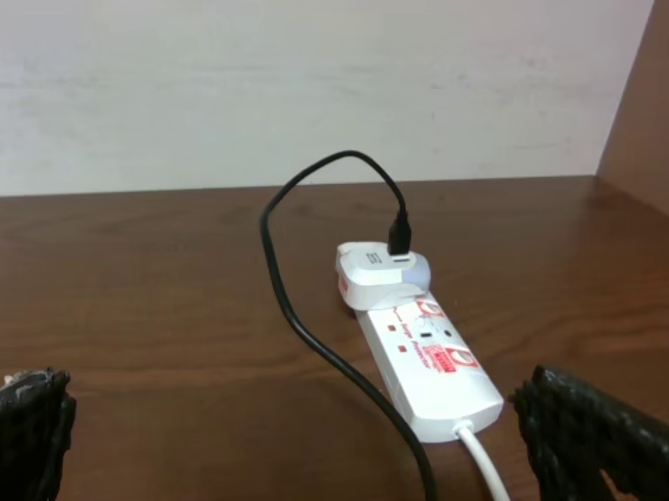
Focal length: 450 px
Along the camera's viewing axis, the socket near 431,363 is 30.5 centimeters out.
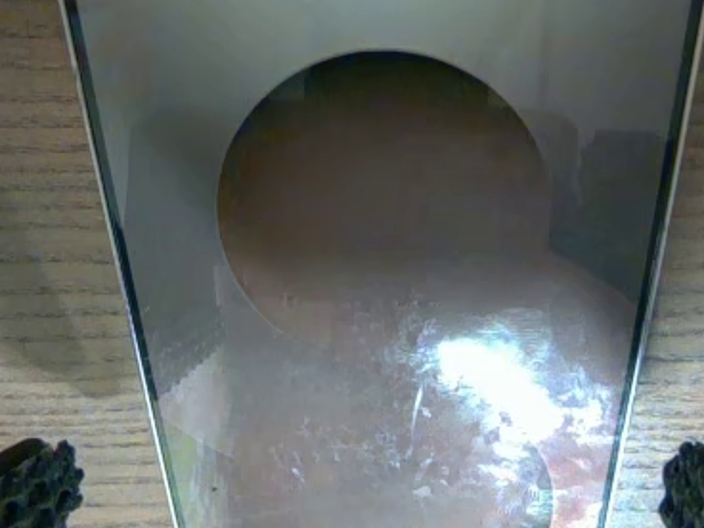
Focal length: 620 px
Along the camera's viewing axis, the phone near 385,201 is 9.2 centimeters out.
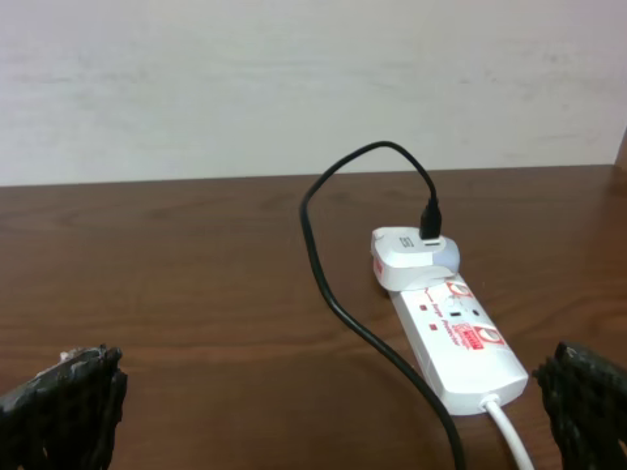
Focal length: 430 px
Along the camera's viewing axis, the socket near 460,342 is 29.2 centimeters out.
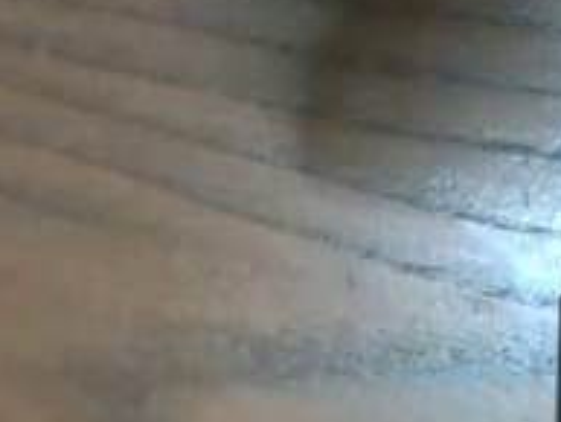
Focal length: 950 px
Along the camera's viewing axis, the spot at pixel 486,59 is 10.8 centimeters out.
